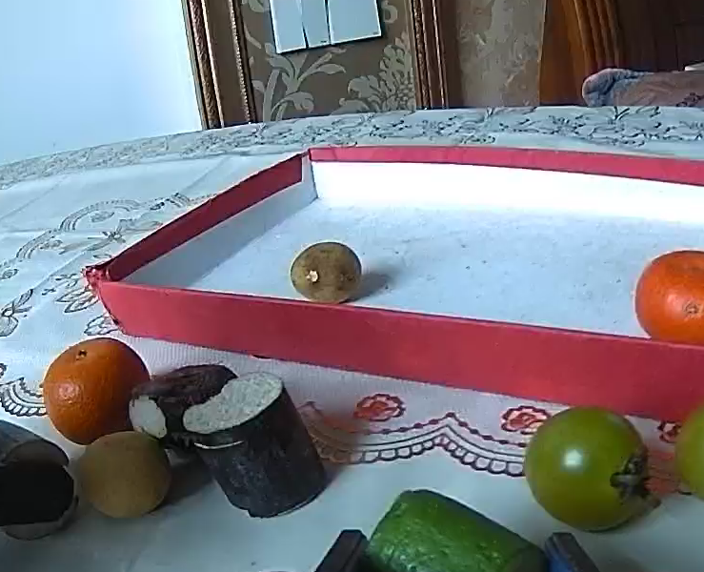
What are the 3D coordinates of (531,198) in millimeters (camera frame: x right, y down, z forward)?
(101, -51, 396)

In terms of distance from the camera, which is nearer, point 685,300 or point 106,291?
point 685,300

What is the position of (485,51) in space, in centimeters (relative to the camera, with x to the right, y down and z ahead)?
(23.3, -43.5, 124.7)

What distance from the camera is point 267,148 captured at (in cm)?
64.6

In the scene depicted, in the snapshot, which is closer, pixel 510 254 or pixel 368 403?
pixel 368 403

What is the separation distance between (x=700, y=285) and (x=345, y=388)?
135 millimetres

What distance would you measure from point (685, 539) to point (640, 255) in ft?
0.602

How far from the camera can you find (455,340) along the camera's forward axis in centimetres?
23.7

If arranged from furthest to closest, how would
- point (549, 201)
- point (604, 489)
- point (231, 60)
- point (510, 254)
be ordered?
point (231, 60), point (549, 201), point (510, 254), point (604, 489)

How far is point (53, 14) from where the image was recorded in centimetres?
97.4

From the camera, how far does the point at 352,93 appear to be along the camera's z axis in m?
1.127

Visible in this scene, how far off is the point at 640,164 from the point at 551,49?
0.976 m

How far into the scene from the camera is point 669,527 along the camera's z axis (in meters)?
0.172

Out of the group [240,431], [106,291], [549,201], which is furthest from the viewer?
[549,201]

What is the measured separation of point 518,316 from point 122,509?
173 millimetres

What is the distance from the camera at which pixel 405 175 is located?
16.99 inches

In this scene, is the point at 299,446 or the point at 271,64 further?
the point at 271,64

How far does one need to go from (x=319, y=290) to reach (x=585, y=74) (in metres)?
1.035

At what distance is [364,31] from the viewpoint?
1096 mm

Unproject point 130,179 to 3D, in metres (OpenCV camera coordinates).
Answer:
(-0.205, -0.100, 0.631)

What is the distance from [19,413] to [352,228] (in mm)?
212

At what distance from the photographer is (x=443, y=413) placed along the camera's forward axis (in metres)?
0.239

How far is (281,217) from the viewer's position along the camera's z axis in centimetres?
44.0
